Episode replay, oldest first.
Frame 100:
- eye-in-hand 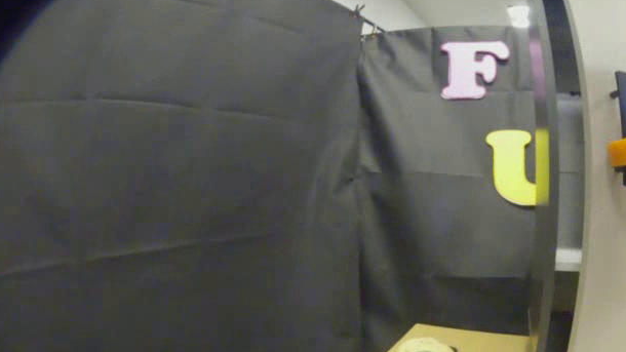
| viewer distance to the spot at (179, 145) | 77.9 centimetres. |
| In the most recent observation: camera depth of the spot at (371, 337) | 119.1 centimetres. |
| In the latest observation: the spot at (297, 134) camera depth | 109.3 centimetres. |
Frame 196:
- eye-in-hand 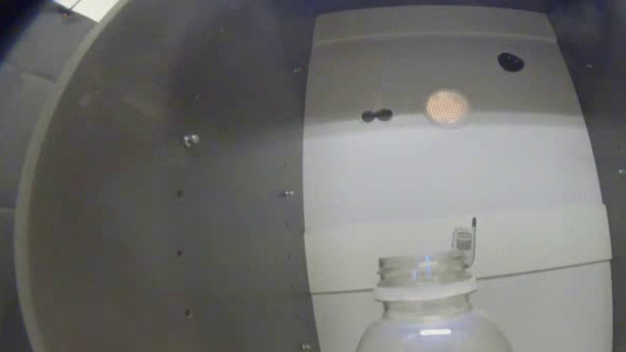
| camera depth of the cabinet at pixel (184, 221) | 17.0 centimetres. |
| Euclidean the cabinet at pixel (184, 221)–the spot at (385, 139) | 28.2 centimetres. |
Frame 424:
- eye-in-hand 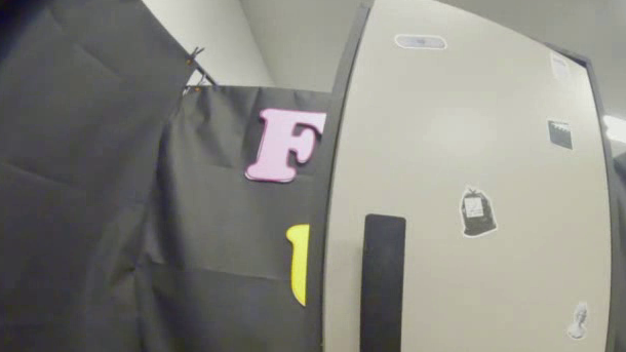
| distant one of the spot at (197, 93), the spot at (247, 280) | The spot at (197, 93). |
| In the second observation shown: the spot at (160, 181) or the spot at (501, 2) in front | The spot at (160, 181). |
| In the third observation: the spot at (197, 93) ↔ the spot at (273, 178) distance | 54.8 centimetres. |
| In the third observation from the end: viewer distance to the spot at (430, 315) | 107.1 centimetres. |
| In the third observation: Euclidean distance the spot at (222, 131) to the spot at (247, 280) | 61.1 centimetres. |
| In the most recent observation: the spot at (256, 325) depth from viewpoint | 89.6 centimetres. |
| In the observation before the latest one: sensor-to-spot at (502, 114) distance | 36.3 centimetres. |
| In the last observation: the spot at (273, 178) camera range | 115.8 centimetres. |
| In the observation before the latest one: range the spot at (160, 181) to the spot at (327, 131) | 28.2 centimetres. |
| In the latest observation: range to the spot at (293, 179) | 112.5 centimetres. |
